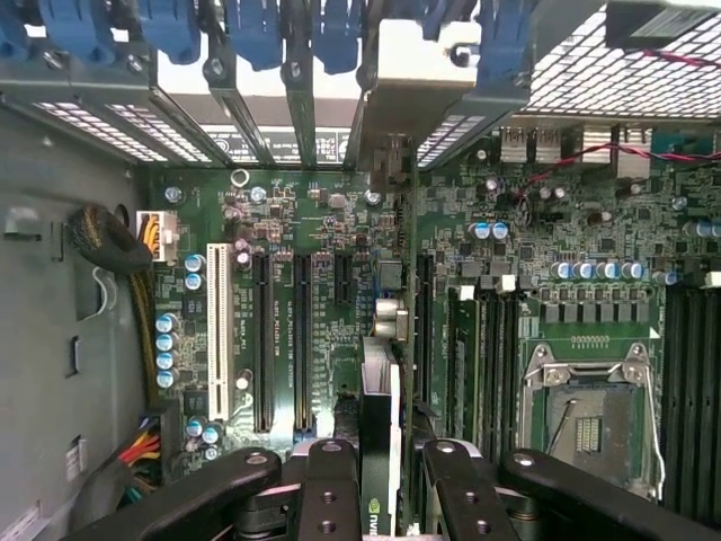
Operator: Of the two, the gpu located at 381,390 and the CPU socket located at 586,417, which is closest to the camera?
Robot: gpu
Operator: Straight-line distance, the gpu located at 381,390 to the CPU socket located at 586,417 in m? Number only.
Robot: 0.171
Operator: How far does point 312,476 lie from the point of view of this shot in m? Number only.
Robot: 0.093
Operator: Depth reading at point 384,200 in m? Number only.
Robot: 0.230
Operator: If I'm looking through this camera, how far away is point 103,364 in m? Number only.
Robot: 0.186
Operator: Between the motherboard located at 328,214 and point 384,200, what's the distance in m? Number only.
Robot: 0.030
